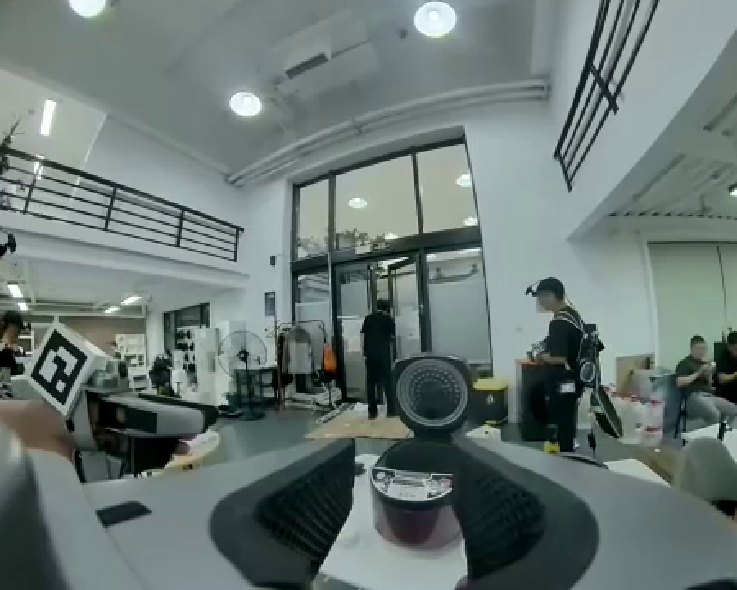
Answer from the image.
Operator: Quick one: depth of the spot at (x=384, y=233) in feet? Just the number.
Robot: 13.4
Operator: Check which of the spot at (x=431, y=210) and the spot at (x=482, y=518) is farther from the camera.
Robot: spot at (x=431, y=210)
Operator: Depth estimate for the spot at (x=485, y=382), please. (in feet) Just the number.
Robot: 9.1
Operator: What's the depth to the spot at (x=557, y=149) in feet? Just the number.
Robot: 8.4
Operator: Using depth, how far is the spot at (x=431, y=210) from the spot at (x=359, y=325) in feet? Just the number.
Robot: 7.2
Operator: So how far away from us is the spot at (x=359, y=325) in this picture in feet? Just the number.
Robot: 13.4
Operator: How far is the spot at (x=390, y=189) from where the picture was taken in feet? Just the number.
Robot: 13.6
